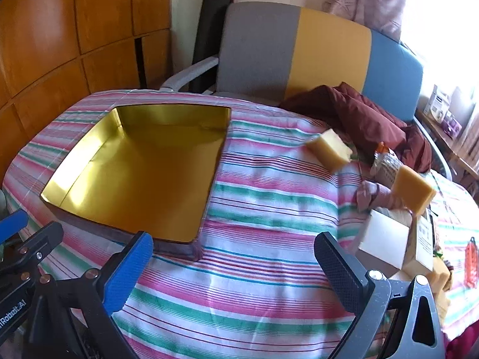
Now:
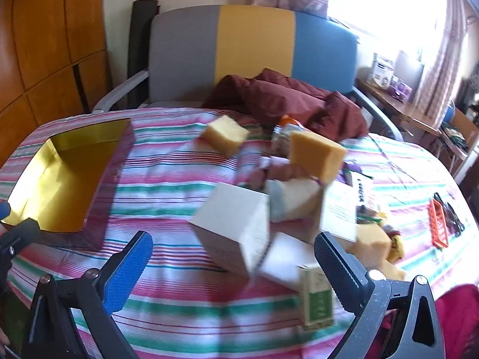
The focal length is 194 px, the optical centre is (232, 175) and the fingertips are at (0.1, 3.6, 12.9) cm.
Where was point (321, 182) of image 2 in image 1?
[414, 215]
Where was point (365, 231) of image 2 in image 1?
[436, 263]
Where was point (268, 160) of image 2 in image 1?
[375, 187]
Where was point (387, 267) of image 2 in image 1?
[441, 295]
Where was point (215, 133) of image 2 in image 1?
[327, 148]
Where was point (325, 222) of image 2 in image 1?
[417, 252]
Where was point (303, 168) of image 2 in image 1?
[401, 199]
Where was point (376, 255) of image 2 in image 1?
[439, 284]
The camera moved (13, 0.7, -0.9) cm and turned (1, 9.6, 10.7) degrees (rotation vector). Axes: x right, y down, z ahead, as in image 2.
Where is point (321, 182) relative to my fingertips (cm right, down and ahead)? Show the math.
Same point in image 1: (414, 215)
Lens distortion: too large to triangulate
Estimated depth ≈ 24.8 cm
Right of the camera ≈ 12.2 cm
Down from the camera ≈ 0.8 cm
From the fingertips = (right, down, depth) - fingertips = (12.2, 0.8, 24.8) - (0.1, 3.6, 12.9) = (12.1, -2.8, 11.9) cm
Between the fingers? no
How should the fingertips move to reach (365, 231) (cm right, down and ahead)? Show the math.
Same point in image 1: (436, 263)
Lens distortion: too large to triangulate
Estimated depth ≈ 19.7 cm
Right of the camera ≈ 16.8 cm
Down from the camera ≈ 7.0 cm
From the fingertips = (right, down, depth) - fingertips = (16.8, 7.0, 19.7) - (0.1, 3.6, 12.9) = (16.7, 3.4, 6.8) cm
Between the fingers? no
